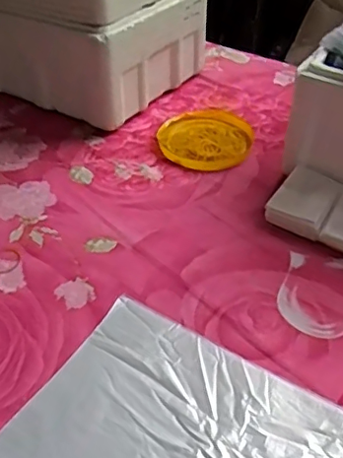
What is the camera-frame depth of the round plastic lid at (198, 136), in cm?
81.0
